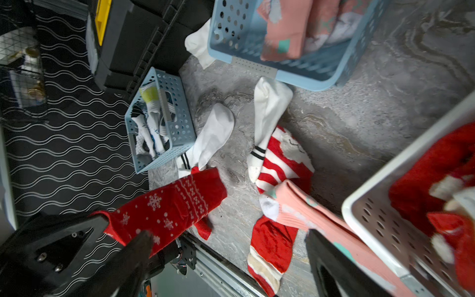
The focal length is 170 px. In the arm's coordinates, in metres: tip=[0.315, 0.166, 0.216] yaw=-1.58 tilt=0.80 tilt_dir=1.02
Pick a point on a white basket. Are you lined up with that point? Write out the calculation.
White basket: at (396, 241)
Spot straight below the gripper: (323, 173)
Error right in the image ≈ 0.078 m
Error up in the image ≈ -0.041 m
Image right, in the arm's axes = (cos(yaw), sin(yaw)) = (cos(-1.58), sin(-1.58)) = (-0.009, -1.000)
Image up, in the arm's axes = (-sin(yaw), cos(yaw)) = (1.000, -0.009)
Move = error right * image right + error up * image up = 0.078 * (-0.009, -1.000) + (-0.041) * (1.000, -0.009) = (-0.042, -0.078) m
New position = tip + move = (0.315, 0.166) + (-0.042, -0.078) = (0.273, 0.088) m
Distance to move = sqrt((-0.042)^2 + (-0.078)^2) = 0.089 m
Lined up (within 0.02 m)? 0.089 >= 0.02, so no
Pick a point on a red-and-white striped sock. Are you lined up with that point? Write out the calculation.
Red-and-white striped sock: at (287, 164)
Spot straight below the gripper: (323, 173)
Error right in the image ≈ -0.038 m
Error up in the image ≈ 0.013 m
Image right, in the arm's axes = (cos(yaw), sin(yaw)) = (cos(-1.58), sin(-1.58)) = (-0.009, -1.000)
Image up, in the arm's axes = (-sin(yaw), cos(yaw)) = (1.000, -0.009)
Move = error right * image right + error up * image up = -0.038 * (-0.009, -1.000) + 0.013 * (1.000, -0.009) = (0.013, 0.038) m
New position = tip + move = (0.315, 0.166) + (0.013, 0.038) = (0.328, 0.204) m
Distance to move = sqrt(0.013^2 + 0.038^2) = 0.040 m
Lined up (within 0.02 m)? 0.040 >= 0.02, so no
